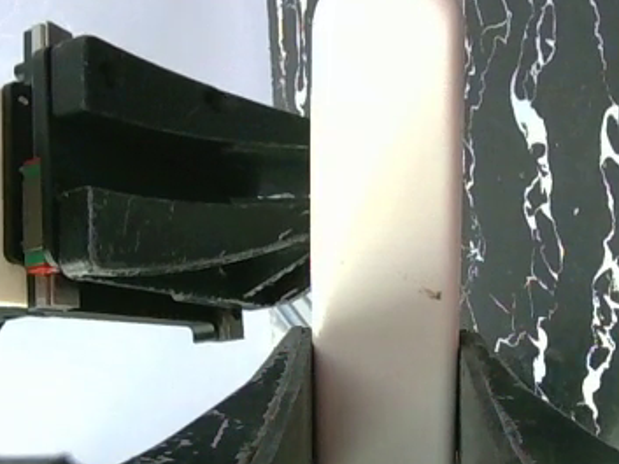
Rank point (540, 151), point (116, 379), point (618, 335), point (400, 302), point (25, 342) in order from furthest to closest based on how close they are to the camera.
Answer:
point (116, 379) → point (25, 342) → point (540, 151) → point (618, 335) → point (400, 302)

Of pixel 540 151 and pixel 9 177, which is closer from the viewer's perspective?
pixel 9 177

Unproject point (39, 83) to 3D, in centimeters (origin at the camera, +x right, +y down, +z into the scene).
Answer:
(-6.9, -3.8, 18.9)

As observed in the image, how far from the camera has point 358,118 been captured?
0.12 metres

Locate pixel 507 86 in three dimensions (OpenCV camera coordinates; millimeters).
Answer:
(86, -63, 291)

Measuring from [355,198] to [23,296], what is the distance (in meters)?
0.11

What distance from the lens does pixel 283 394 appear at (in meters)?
0.10

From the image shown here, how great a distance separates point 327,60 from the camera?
0.409 ft

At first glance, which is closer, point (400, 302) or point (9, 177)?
point (400, 302)

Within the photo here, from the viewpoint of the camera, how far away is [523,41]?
0.904 ft

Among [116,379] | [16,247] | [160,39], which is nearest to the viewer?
[16,247]

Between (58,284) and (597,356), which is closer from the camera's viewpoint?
(58,284)

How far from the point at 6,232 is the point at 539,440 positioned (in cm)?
14.9

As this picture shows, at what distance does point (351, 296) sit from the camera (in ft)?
0.41

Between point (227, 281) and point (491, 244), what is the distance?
0.15 m

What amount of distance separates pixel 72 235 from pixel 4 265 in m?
0.02

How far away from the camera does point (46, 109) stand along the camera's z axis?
7.33 inches

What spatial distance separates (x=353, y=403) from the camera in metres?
0.13

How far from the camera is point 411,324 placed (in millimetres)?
124

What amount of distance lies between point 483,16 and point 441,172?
0.665ft

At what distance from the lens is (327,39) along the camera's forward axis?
0.12 metres

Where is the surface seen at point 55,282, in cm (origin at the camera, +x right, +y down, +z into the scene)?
(-6.6, 1.4, 18.8)

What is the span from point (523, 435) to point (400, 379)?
0.04 meters
